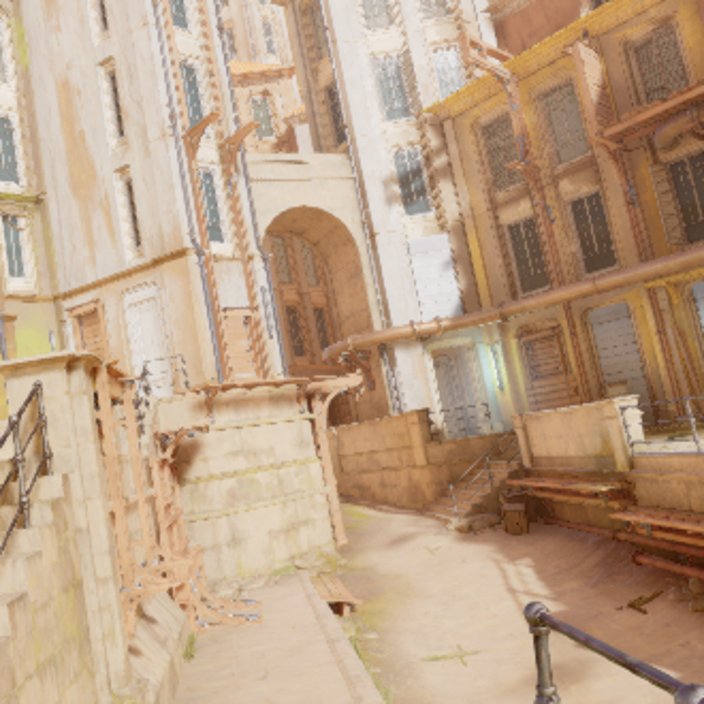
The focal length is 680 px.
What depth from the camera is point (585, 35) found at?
23.7m

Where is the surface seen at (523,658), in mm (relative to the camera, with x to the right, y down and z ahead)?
(2830, 5282, 12362)

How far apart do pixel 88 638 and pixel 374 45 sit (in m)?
26.1

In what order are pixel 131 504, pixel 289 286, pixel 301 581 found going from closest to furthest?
pixel 131 504
pixel 301 581
pixel 289 286

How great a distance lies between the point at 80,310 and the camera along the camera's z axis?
21.9m

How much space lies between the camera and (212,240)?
22.3 meters

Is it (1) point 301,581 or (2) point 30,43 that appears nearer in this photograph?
(1) point 301,581

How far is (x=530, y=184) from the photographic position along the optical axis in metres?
25.4

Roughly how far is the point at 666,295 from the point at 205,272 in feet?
45.2

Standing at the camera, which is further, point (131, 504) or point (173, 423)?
point (173, 423)

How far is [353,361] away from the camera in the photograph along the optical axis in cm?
2743

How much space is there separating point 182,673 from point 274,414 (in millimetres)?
9383

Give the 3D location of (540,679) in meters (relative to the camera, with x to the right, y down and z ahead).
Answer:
(0.74, 1.34, 2.94)

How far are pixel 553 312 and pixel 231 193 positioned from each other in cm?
1160

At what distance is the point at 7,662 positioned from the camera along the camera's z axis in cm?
423

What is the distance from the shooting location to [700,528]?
11896 mm

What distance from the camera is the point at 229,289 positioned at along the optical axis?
71.7ft

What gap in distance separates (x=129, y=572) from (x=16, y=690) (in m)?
2.92

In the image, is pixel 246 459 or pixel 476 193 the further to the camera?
pixel 476 193

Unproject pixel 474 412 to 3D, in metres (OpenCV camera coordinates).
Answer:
(4.49, 2.39, 27.87)

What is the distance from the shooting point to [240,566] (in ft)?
55.7

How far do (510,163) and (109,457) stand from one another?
1962 cm

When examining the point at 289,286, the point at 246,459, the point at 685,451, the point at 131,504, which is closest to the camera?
the point at 131,504
